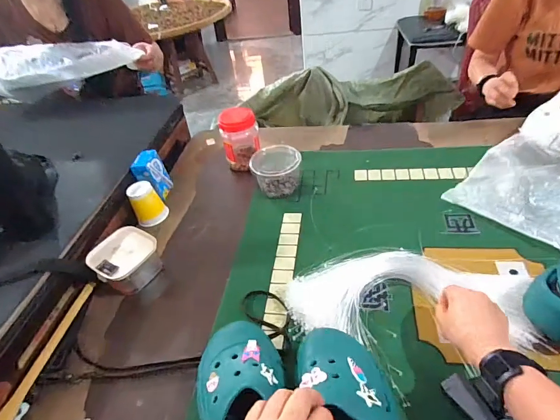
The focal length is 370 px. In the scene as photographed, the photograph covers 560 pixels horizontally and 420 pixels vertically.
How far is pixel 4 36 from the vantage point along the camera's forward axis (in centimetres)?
119.3

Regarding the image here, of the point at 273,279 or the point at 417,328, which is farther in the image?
the point at 273,279

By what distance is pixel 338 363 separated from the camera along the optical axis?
44.7 centimetres

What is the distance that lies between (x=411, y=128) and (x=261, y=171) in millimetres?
451

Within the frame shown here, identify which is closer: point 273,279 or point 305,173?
point 273,279

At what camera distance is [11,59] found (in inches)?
39.32

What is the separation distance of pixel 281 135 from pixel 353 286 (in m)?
0.566

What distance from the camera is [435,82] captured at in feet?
4.199

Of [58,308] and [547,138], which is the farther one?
[547,138]

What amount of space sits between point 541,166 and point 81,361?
0.904 m

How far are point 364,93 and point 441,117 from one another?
32.4 cm

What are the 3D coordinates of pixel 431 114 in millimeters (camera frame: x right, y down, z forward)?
(575, -365, 1399)

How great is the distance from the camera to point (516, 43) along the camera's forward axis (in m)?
0.989

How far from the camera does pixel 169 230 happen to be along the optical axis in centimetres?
79.4

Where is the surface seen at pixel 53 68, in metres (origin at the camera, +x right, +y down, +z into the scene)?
(-0.603, -0.376, 0.980)

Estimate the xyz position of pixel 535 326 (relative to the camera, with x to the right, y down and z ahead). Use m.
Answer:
(0.357, 0.163, 0.513)

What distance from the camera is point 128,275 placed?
0.661 metres

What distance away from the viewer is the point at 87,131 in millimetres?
1254

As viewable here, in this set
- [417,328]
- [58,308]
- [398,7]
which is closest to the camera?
[417,328]

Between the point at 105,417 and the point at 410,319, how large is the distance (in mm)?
477

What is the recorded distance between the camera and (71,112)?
1.201 meters

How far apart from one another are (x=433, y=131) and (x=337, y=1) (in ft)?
6.366

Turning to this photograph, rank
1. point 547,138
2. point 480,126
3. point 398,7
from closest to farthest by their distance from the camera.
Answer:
1. point 547,138
2. point 480,126
3. point 398,7
